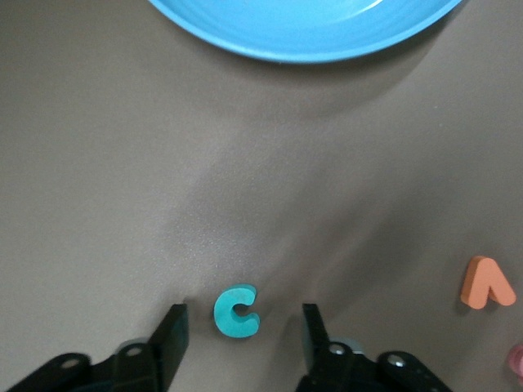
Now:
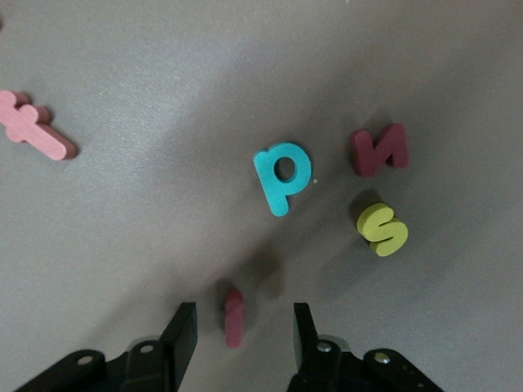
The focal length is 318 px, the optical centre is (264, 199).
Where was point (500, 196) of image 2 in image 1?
out of view
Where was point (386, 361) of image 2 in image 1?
on the gripper
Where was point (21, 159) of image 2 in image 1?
out of view
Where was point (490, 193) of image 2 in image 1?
out of view
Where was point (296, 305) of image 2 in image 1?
on the gripper
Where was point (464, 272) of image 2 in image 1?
out of view
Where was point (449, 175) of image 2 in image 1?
out of view
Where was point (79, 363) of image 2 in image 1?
on the gripper
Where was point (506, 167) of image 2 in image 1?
out of view
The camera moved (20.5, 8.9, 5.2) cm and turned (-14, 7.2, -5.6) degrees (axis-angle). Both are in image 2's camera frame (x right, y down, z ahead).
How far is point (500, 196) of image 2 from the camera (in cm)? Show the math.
Same point in image 1: out of view, so can't triangulate
Depth ≈ 16.5 cm
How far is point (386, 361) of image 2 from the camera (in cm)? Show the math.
Same point in image 1: it moves with the camera, so can't triangulate
Depth ≈ 10.4 cm
